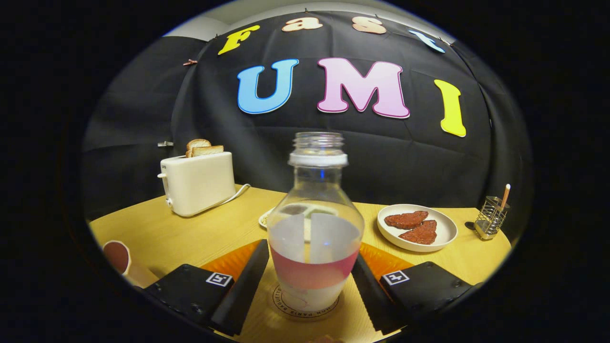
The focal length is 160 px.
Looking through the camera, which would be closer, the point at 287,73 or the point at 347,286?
the point at 347,286

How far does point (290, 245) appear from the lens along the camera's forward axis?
0.263 ft

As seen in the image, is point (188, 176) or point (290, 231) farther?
point (188, 176)

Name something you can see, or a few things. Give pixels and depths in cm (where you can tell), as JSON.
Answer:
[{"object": "orange mat", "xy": [236, 259], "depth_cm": 9.6}, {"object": "bottle", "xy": [314, 224], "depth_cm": 8.1}, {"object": "pink cup", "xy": [119, 257]}, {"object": "white toaster", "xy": [198, 183], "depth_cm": 31.1}, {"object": "wooden table", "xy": [157, 233]}, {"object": "round coaster", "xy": [306, 314]}]

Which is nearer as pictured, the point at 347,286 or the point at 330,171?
the point at 330,171

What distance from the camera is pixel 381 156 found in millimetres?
488

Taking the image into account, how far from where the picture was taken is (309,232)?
0.08 metres

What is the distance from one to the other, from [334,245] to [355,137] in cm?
48.5

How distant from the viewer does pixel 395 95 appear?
423 millimetres

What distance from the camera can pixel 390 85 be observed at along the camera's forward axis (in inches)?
16.44

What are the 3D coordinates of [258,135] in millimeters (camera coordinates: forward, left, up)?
(587, 204, 197)

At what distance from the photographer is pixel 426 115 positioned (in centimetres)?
40.8

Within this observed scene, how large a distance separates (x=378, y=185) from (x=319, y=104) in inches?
15.40

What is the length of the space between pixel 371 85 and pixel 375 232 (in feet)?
1.77

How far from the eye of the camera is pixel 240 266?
8.8 cm

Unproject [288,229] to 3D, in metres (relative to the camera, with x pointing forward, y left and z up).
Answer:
(0.082, 0.012, -0.033)

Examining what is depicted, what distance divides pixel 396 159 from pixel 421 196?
0.644 feet

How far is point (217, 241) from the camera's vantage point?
231 mm
